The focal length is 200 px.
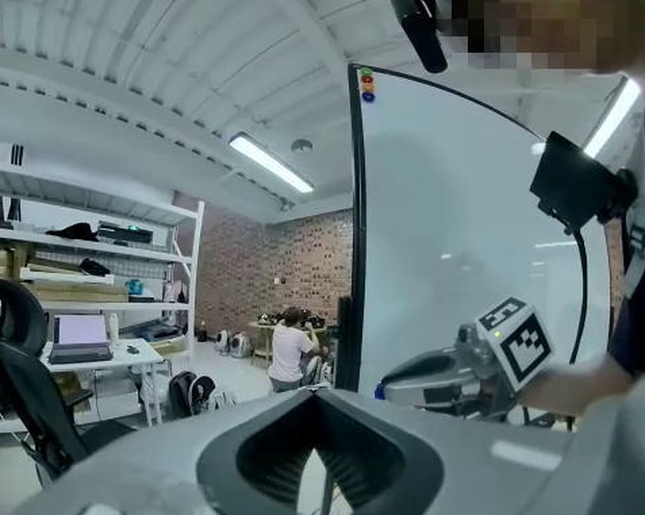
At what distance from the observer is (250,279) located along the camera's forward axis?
361.8cm

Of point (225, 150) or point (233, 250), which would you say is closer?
point (225, 150)

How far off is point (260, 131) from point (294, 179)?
0.629 m

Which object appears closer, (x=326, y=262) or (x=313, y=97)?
(x=313, y=97)

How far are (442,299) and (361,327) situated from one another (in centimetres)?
16.0

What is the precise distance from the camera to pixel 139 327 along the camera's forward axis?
1285 millimetres

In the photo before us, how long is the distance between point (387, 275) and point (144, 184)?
4661 millimetres

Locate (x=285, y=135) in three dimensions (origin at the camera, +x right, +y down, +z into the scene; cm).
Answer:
(-37.3, -133.1, 206.8)

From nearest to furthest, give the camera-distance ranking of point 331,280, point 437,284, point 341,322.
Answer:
point 341,322 < point 437,284 < point 331,280

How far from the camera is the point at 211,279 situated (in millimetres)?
4200

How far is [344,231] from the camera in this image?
9.500 feet

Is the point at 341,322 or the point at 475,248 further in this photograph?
the point at 475,248

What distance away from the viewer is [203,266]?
14.495 ft

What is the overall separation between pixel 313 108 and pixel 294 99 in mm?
198

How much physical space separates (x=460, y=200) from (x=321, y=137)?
2092 mm

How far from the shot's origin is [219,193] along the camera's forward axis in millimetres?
2592

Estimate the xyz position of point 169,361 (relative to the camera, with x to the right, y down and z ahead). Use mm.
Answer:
(-1649, 1093, 1681)

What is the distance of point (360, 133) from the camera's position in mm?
375

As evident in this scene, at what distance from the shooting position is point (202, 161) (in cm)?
228.4

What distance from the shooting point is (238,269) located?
381.1 cm

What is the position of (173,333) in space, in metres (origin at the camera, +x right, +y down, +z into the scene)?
(-1.282, 0.628, 1.422)

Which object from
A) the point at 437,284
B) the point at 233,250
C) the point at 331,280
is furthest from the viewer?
the point at 233,250

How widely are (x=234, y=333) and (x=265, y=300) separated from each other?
1.092 metres
